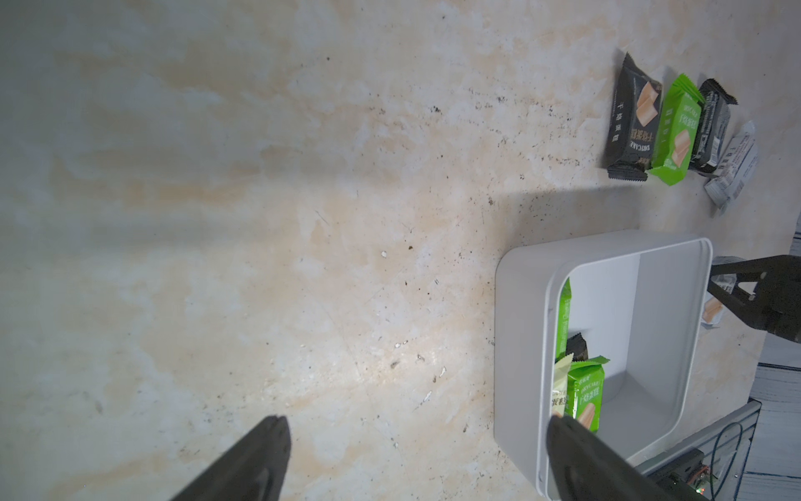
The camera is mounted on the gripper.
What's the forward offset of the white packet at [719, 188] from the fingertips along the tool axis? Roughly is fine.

approximately 25 cm

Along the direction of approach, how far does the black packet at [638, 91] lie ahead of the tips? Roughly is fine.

approximately 20 cm

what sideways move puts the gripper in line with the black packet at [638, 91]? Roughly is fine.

right: 19 cm

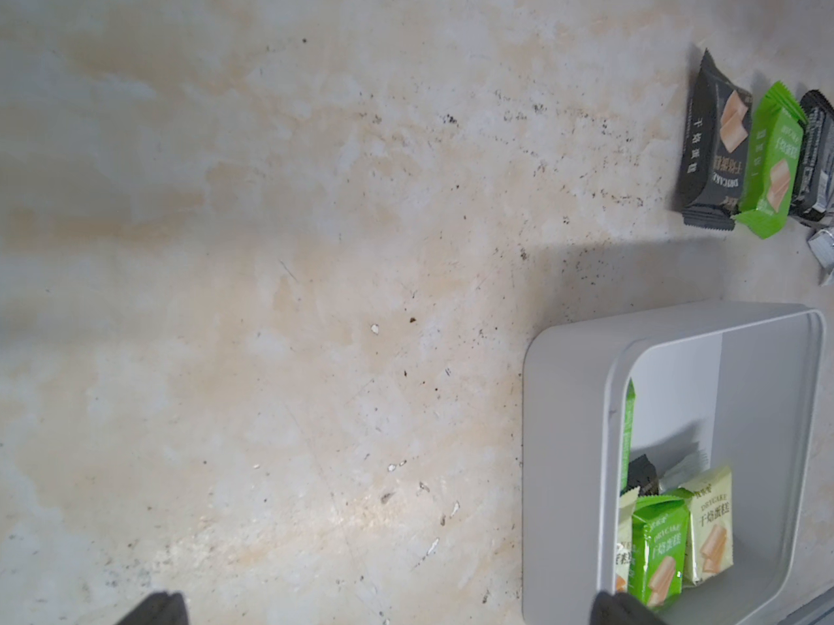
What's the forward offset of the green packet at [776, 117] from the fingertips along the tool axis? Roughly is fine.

approximately 25 cm

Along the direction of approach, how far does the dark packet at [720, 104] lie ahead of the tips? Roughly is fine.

approximately 22 cm

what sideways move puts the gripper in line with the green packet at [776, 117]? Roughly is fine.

right: 26 cm

